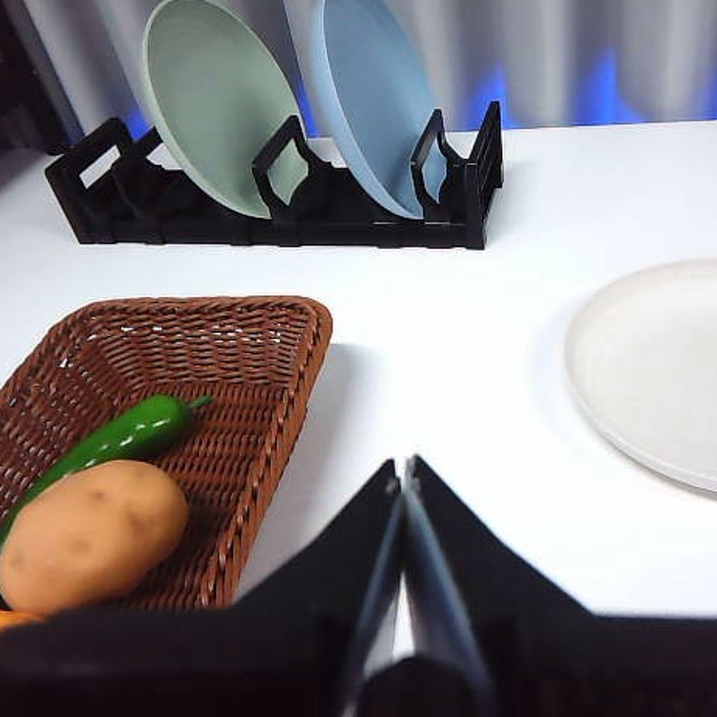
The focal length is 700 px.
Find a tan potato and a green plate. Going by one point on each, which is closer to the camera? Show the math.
Tan potato: pixel (83, 545), depth ≈ 32.0 cm
Green plate: pixel (216, 94), depth ≈ 64.5 cm
Compare the depths: 32.0 < 64.5
Answer: tan potato
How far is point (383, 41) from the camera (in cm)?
62.7
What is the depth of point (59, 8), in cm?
81.0
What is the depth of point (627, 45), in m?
0.711
